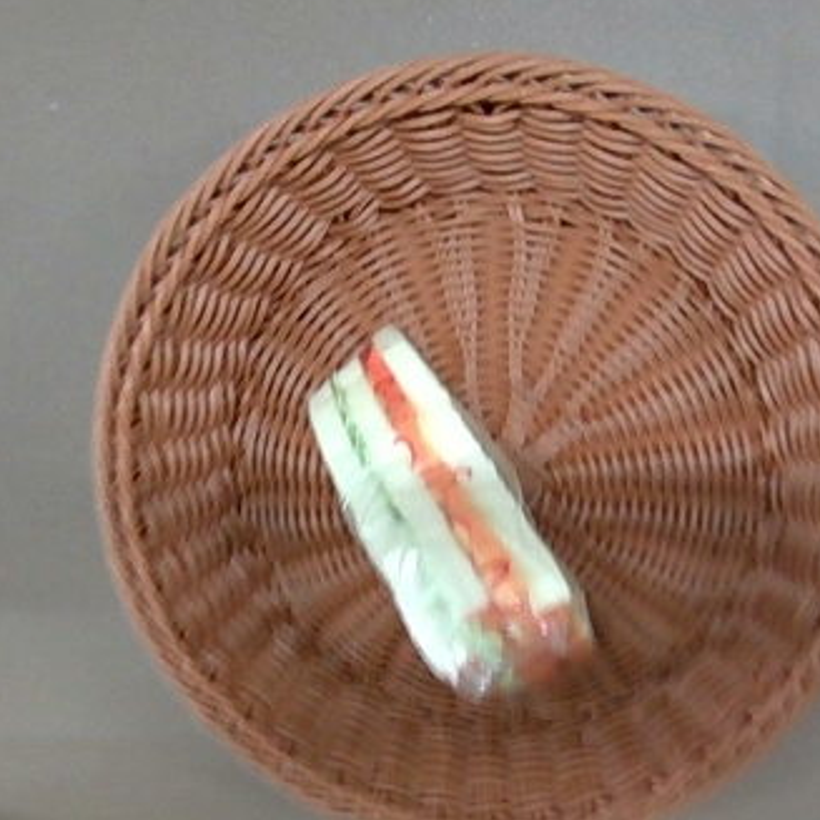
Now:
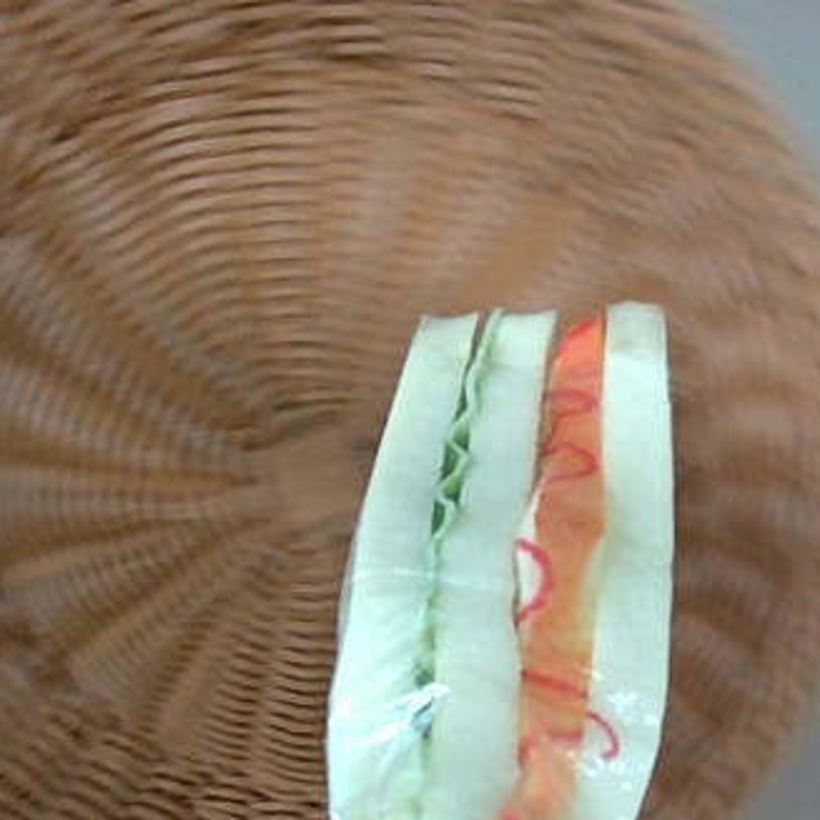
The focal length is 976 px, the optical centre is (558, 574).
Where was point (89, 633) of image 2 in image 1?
[390, 656]
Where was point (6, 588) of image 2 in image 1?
[326, 648]
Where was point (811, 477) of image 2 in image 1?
out of view
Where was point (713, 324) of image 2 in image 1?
[714, 258]
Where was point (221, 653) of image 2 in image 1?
hidden
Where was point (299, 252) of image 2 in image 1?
[427, 340]
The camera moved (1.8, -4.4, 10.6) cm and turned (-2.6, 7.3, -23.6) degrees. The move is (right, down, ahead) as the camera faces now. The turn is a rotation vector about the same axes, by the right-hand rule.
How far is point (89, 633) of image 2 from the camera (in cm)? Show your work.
Match in image 1: (390, 656)
Lens distortion: small
Corrected for the turn = (390, 656) rotated by (2.6, -7.3, 23.6) degrees = (252, 513)
Shift in x = 252 - 89 = 163 px
Pixels from centre = 252 - 558 = -306 px
Depth = (focal length * move right - pixels from centre * move ahead) / shift = (976 * 1.8 - (-306) * 10.6) / 163 = (1756.8 - (-3243.6)) / 163 = 5000.4 / 163 = 30.7 cm
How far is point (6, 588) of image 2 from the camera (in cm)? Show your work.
Match in image 1: (326, 648)
Lens distortion: small
Corrected for the turn = (326, 648) rotated by (2.6, -7.3, 23.6) degrees = (192, 478)
Shift in x = 192 - 6 = 186 px
Pixels from centre = 192 - 558 = -366 px
Depth = (focal length * move right - pixels from centre * move ahead) / shift = (976 * 1.8 - (-366) * 10.6) / 186 = (1756.8 - (-3879.6)) / 186 = 5636.4 / 186 = 30.3 cm
